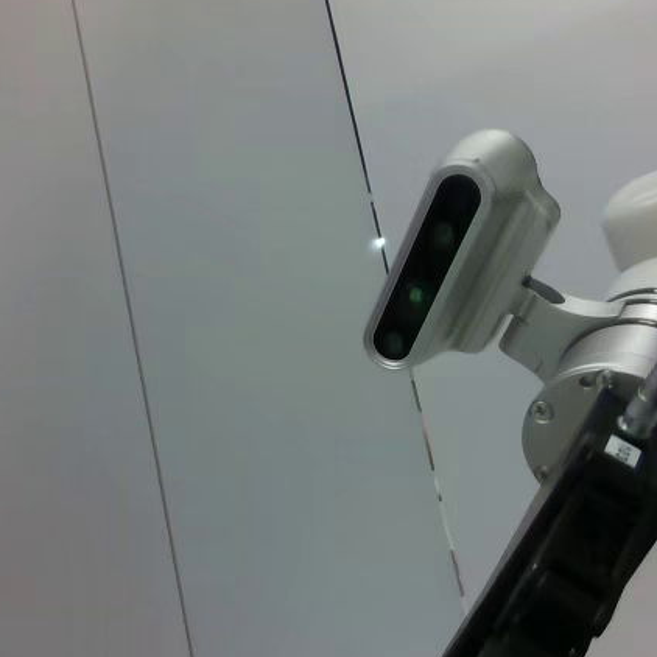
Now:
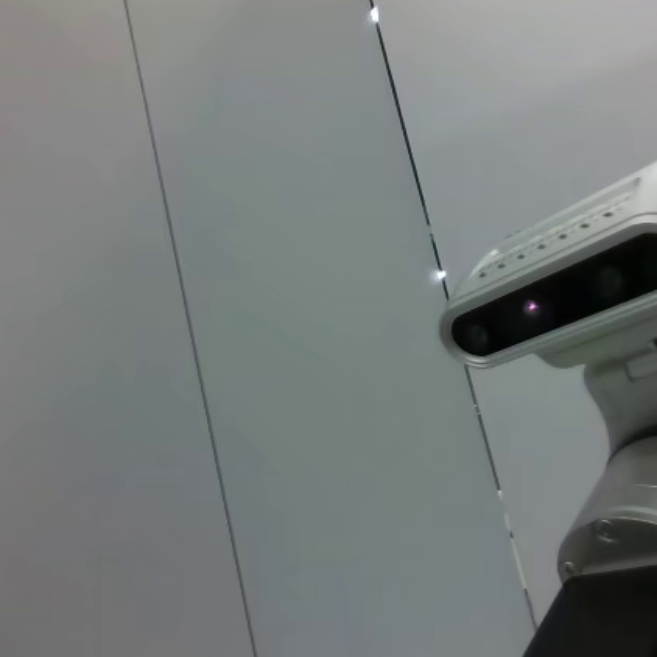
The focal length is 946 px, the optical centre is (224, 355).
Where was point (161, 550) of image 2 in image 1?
[86, 502]
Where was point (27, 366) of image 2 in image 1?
out of view
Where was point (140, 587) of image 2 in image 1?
[64, 539]
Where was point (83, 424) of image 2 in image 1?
[6, 372]
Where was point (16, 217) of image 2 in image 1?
out of view
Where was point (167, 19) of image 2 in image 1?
out of view
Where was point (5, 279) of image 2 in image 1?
out of view
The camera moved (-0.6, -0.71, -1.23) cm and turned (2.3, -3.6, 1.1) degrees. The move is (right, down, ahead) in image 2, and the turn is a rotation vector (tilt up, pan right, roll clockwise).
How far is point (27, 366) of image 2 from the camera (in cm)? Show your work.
Match in image 1: out of view, so can't triangulate
Estimated depth ≈ 52.9 cm
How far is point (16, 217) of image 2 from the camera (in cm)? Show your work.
Match in image 1: out of view, so can't triangulate
Estimated depth ≈ 55.7 cm
